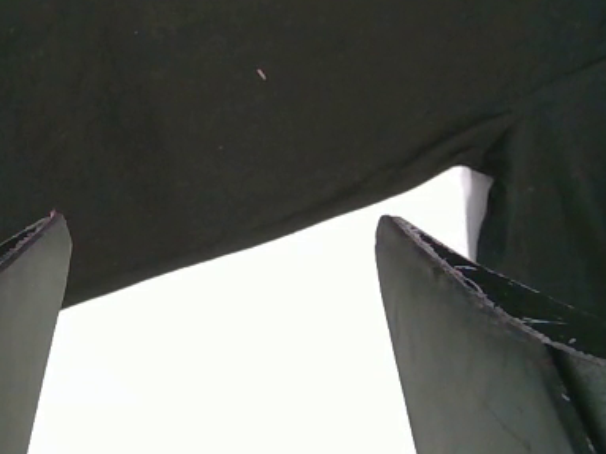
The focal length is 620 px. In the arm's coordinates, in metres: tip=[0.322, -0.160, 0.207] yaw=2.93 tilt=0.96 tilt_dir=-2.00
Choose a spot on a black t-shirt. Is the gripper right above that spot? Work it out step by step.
Black t-shirt: pixel (198, 15)
Spot straight below the gripper: (115, 206)
Gap right in the image ≈ 0.046 m
Gap up in the image ≈ 0.108 m
Image right, in the arm's axes = (cos(yaw), sin(yaw)) = (cos(2.93), sin(2.93)) = (-0.978, 0.210)
Image up, in the arm's axes = (-sin(yaw), cos(yaw)) = (-0.210, -0.978)
Move = gap right · image right + gap up · image up = 0.046 · (-0.978, 0.210) + 0.108 · (-0.210, -0.978) = (-0.068, -0.096) m
New position = tip + move = (0.322, -0.160) + (-0.068, -0.096) = (0.254, -0.256) m
Distance to move = √((-0.068)² + (-0.096)²) = 0.118 m
Lined up (within 0.02 m)? 0.118 ≥ 0.02, so no
